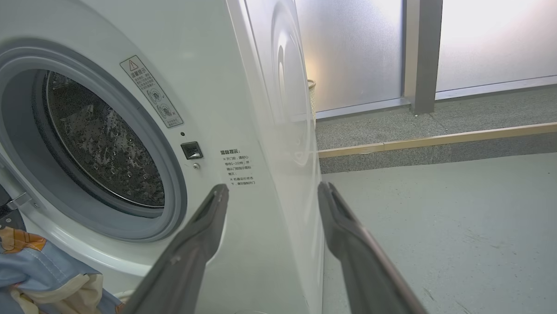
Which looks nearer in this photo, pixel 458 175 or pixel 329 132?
pixel 458 175

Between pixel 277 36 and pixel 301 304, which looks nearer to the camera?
pixel 277 36

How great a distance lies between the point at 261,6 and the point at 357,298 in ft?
0.925

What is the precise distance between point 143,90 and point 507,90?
1379 millimetres

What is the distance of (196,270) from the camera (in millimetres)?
70

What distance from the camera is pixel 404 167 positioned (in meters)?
0.938

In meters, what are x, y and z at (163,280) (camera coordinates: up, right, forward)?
(-0.034, -0.031, 0.060)

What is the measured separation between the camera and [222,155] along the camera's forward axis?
0.249 meters

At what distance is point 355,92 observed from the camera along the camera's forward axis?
45.39 inches

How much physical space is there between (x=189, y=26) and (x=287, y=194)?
214 millimetres

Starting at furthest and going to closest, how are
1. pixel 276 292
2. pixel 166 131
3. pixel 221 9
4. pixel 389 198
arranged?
pixel 389 198 → pixel 276 292 → pixel 166 131 → pixel 221 9

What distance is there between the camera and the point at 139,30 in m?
0.197

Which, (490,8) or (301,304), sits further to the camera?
(490,8)

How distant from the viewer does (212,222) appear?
0.083 m

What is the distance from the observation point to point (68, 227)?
1.437ft

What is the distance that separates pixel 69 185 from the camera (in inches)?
16.56

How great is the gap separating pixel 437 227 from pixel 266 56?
0.707m

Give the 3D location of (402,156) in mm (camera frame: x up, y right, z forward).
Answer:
(3, 496, 921)

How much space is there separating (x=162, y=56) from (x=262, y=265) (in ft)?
0.975

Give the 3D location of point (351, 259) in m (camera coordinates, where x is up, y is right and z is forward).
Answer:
(-0.033, 0.023, 0.074)

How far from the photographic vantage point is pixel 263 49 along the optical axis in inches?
9.83

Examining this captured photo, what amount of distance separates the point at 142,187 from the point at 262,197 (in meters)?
0.327

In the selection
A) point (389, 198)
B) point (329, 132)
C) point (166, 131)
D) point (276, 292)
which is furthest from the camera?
point (329, 132)
